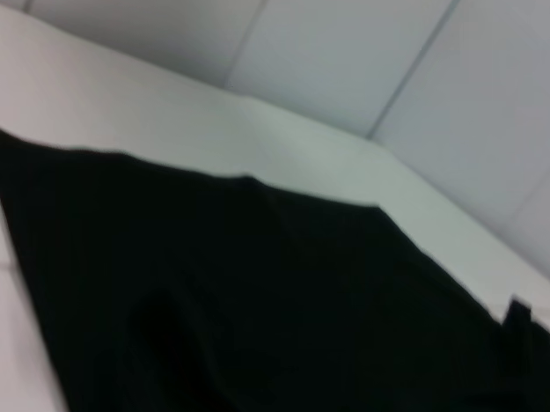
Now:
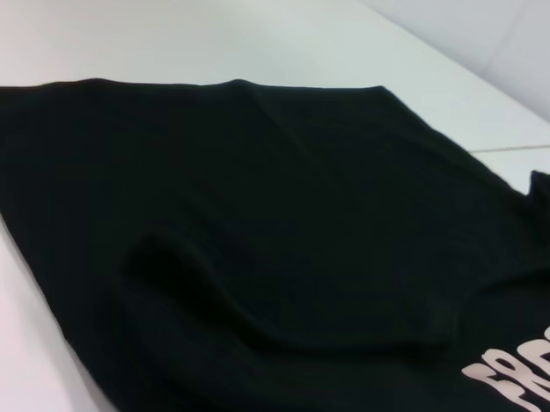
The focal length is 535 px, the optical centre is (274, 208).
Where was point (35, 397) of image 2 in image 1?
out of view
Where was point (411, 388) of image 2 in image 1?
out of view
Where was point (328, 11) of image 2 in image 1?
[358, 150]
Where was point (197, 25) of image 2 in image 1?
[238, 143]
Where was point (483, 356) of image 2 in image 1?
out of view
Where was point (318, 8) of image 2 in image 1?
[348, 145]
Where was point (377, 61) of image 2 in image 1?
[402, 203]
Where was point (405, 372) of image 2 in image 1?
out of view
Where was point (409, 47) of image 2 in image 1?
[431, 195]
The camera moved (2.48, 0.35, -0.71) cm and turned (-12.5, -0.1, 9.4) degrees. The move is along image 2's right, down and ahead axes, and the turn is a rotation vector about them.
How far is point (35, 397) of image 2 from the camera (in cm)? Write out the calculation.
Match in image 1: out of view, so can't triangulate
Depth ≈ 23.6 cm
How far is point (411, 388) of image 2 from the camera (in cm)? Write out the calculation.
Match in image 1: out of view, so can't triangulate
Depth ≈ 31.4 cm
